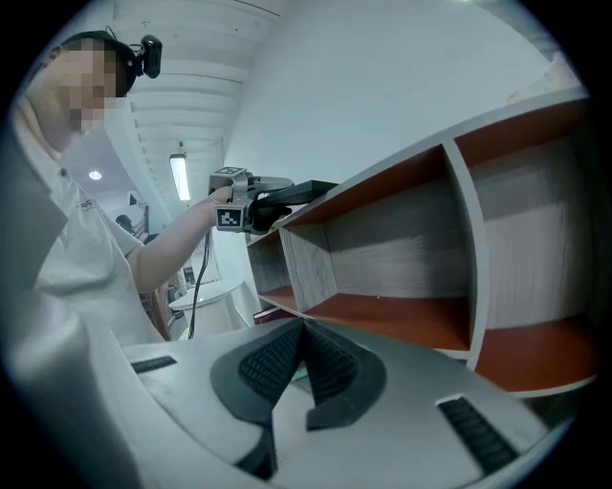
Give me the range from the camera to the spot at pixel (211,153). Report lengths in meters. Answer: Roughly 1.676m from the viewpoint.
dist the spot at pixel (212,140) to the spot at pixel (188,180) (meters)? Answer: I get 1.021m.
Distance between the spot at pixel (196,310) and the spot at pixel (211,153) please
Report lengths in meters. Answer: They're about 2.110m apart.
What distance is the spot at pixel (212,140) from the camera at (meters)? Answer: Around 1.474m.
the depth at the spot at pixel (188,180) (meters)? Answer: Its depth is about 2.010m.
What's the depth of the spot at pixel (251,186) in this frame (meters)? Answer: About 0.281m from the camera.
